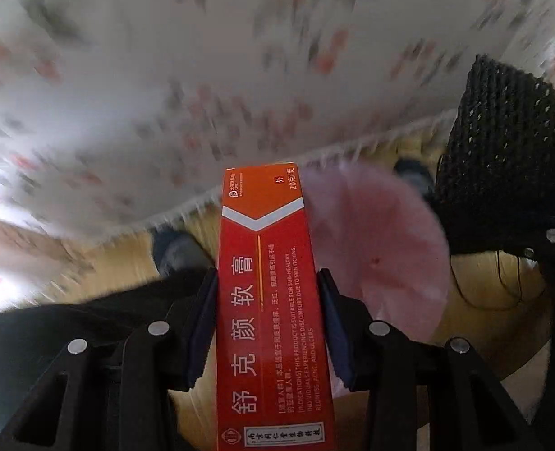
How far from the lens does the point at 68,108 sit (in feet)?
0.378

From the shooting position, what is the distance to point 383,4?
0.108m

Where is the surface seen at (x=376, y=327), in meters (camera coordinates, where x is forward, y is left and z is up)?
(0.078, -0.030, -0.031)

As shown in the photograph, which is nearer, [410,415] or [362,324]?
[410,415]

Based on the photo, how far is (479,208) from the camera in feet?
0.346

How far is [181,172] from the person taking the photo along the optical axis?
0.233 metres

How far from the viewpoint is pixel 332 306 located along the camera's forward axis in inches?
3.61

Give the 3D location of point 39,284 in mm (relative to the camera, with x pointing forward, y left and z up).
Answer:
(248, 296, -81)

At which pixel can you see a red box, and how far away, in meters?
(268,315), 0.098 meters

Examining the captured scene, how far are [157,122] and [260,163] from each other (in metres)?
0.124

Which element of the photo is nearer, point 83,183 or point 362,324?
point 362,324

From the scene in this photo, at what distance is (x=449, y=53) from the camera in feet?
0.509

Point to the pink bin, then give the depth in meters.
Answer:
(386, 251), 0.428 meters

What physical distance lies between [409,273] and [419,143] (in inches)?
17.60

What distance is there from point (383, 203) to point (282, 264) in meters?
0.312

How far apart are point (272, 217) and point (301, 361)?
0.212ft

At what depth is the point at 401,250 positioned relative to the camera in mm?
384

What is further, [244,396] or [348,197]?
[348,197]

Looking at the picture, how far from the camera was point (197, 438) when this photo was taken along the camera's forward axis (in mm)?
523
